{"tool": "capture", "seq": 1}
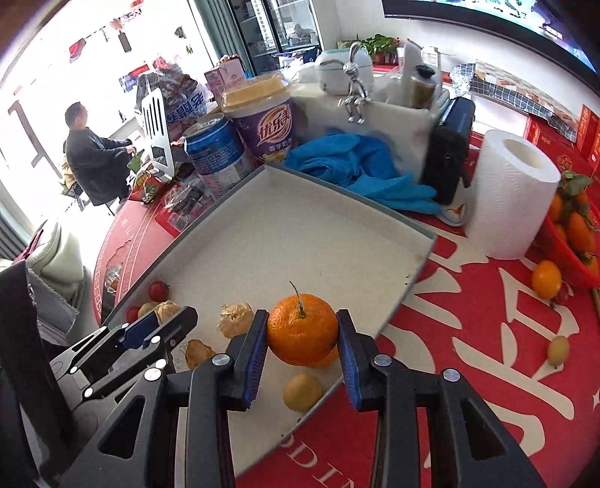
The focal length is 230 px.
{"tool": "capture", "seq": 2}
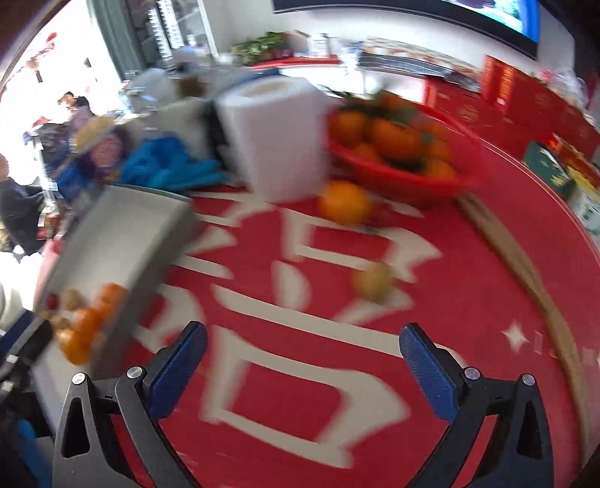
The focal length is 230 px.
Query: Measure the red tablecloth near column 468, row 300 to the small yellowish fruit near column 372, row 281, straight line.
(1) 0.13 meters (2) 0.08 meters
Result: (2)
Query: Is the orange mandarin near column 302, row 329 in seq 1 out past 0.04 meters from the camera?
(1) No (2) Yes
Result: (2)
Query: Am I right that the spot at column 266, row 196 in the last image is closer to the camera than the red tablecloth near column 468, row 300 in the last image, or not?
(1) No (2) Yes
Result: (1)
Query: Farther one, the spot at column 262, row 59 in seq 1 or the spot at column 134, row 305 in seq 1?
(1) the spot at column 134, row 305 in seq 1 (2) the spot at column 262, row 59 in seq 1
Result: (2)
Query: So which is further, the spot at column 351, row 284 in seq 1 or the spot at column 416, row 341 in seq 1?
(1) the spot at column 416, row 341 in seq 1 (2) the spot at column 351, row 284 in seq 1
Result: (2)
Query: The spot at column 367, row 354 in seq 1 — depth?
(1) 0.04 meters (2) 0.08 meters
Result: (2)
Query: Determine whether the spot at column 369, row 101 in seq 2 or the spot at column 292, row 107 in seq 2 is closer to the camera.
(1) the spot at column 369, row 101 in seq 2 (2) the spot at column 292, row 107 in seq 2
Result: (2)
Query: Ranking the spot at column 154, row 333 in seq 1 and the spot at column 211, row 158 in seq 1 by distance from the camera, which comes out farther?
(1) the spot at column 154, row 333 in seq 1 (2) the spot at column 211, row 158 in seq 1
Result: (2)
